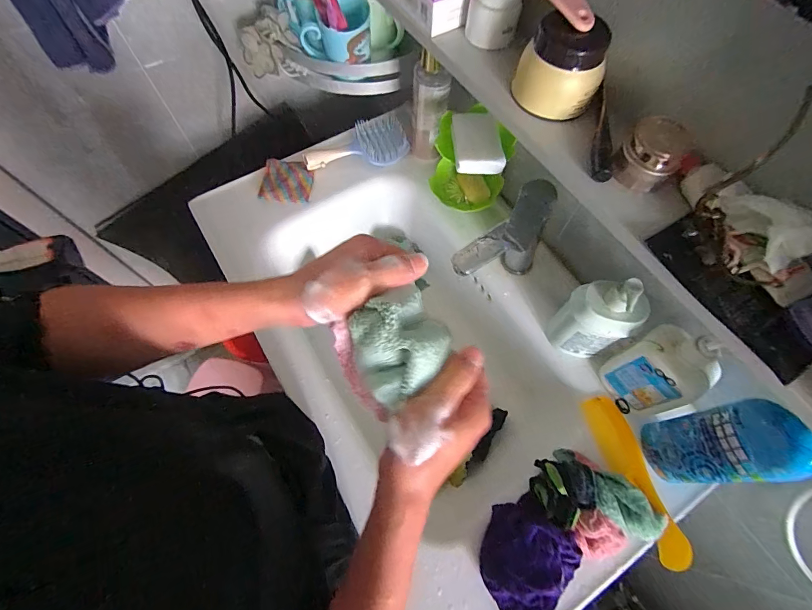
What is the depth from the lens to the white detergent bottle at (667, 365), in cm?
47.1
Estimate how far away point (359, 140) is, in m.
0.692
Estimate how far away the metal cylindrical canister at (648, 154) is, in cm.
34.3
